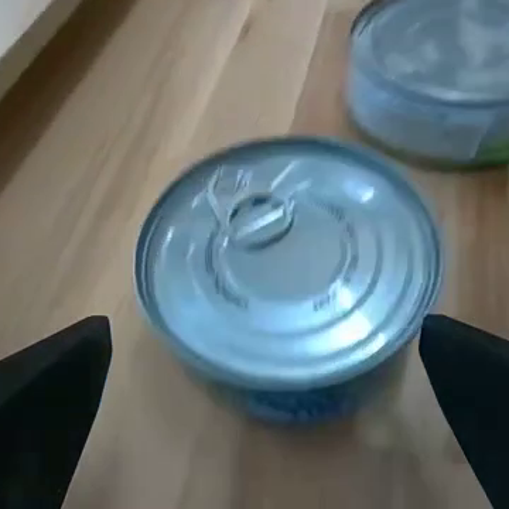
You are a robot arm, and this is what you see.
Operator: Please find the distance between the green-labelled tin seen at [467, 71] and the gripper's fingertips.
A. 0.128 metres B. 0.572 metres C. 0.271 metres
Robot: A
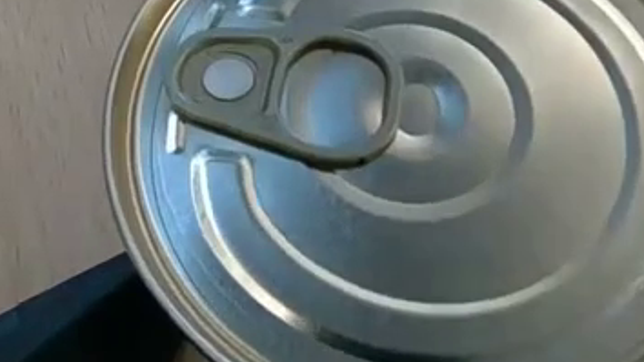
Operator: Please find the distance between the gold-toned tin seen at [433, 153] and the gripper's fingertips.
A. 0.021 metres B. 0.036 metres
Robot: B
